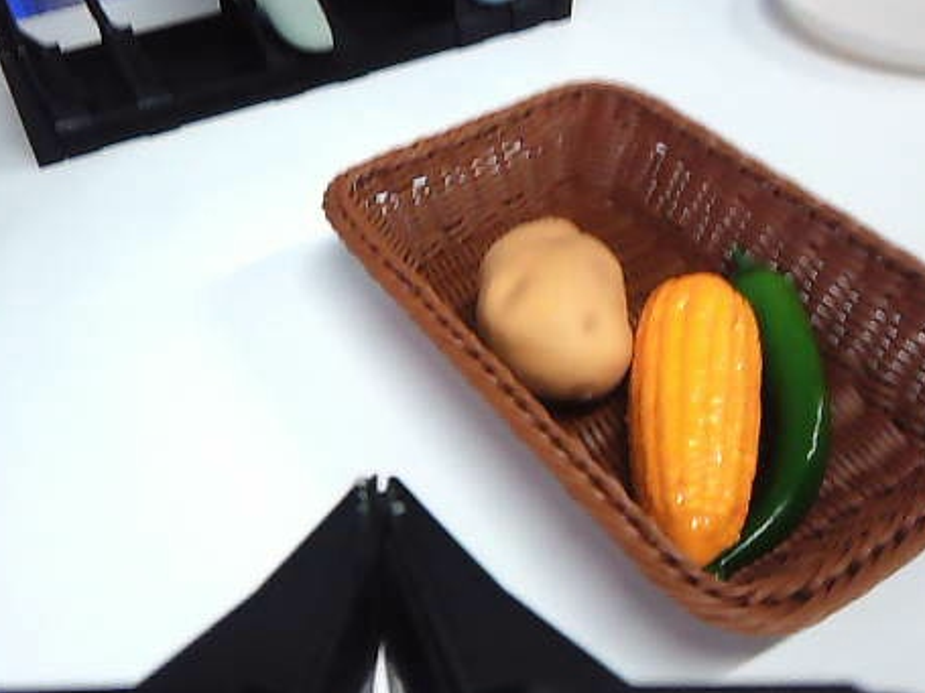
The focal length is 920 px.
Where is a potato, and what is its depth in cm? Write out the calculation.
Pixel: (551, 307)
Opposite edges: (539, 220), (565, 399)
Apparent span = √((565 − 539)² + (399 − 220)²) = 181 px
Real span ≈ 8.2 cm
Distance from the camera = focal length × real span / apparent span = 920 × 8.2 / 181 = 41.7 cm
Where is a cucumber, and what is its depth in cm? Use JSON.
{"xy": [791, 405], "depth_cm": 37.9}
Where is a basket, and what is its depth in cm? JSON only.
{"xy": [517, 169], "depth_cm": 51.0}
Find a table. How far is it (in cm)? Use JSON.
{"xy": [21, 362], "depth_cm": 47.7}
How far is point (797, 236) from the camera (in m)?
0.433
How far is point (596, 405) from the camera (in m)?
0.412
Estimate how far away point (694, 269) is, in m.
0.477
